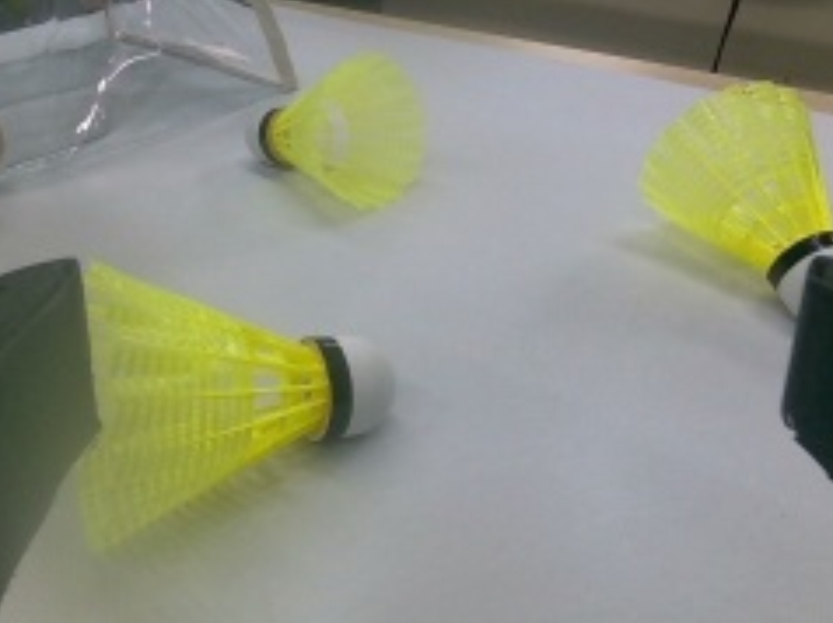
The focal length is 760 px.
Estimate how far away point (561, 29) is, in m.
1.628
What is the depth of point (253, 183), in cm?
34.5
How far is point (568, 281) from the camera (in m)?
0.269
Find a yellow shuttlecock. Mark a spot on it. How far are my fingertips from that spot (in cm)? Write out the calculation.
Where the fingertips would meet: at (430, 295), depth ~ 11.2 cm
Yellow shuttlecock: at (733, 180), depth ~ 25.8 cm
Ahead = object depth - fingertip depth = 25.8 - 11.2 = 14.6 cm
Right of the fingertips ~ 11.5 cm
Down from the fingertips ~ -2.8 cm
Distance = sqrt(ahead**2 + right**2 + down**2) = sqrt(14.6**2 + 11.5**2 + (-2.8)**2) = 18.8 cm
